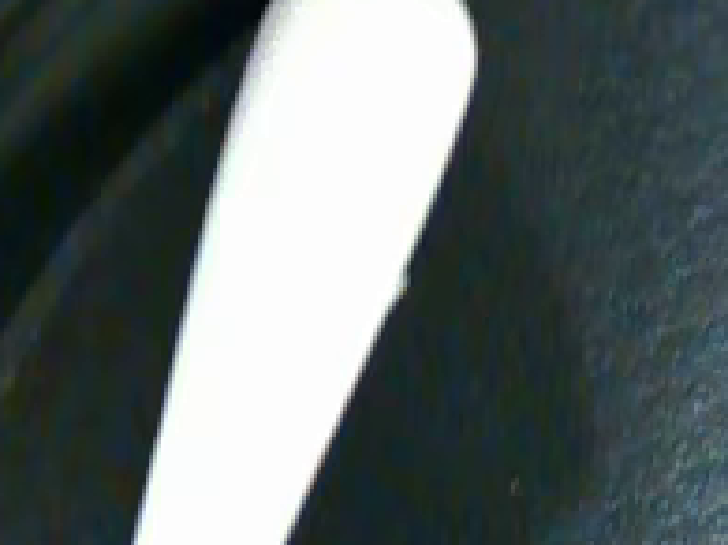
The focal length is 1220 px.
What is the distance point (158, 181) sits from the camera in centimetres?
13.0

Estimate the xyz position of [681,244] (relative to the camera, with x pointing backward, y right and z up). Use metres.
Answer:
(-0.131, 0.035, 0.003)

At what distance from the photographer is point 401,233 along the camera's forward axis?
13.1 centimetres

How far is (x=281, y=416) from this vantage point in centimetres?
12.9

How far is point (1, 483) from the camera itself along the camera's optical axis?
5.02 inches

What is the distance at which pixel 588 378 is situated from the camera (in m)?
0.130

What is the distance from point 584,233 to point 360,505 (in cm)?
3.8

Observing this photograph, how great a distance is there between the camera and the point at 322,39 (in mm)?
129

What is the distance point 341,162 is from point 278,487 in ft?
0.114

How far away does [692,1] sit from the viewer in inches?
5.22

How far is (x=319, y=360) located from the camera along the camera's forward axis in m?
0.129

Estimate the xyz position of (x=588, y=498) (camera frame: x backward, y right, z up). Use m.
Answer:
(-0.129, 0.025, -0.025)

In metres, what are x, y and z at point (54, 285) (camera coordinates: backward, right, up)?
(-0.129, -0.032, -0.002)

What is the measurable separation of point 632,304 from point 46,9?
0.066 metres

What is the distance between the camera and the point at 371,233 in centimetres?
13.0

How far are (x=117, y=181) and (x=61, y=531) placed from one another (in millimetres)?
37

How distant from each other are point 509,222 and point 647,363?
0.071ft

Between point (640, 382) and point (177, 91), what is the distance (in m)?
0.058
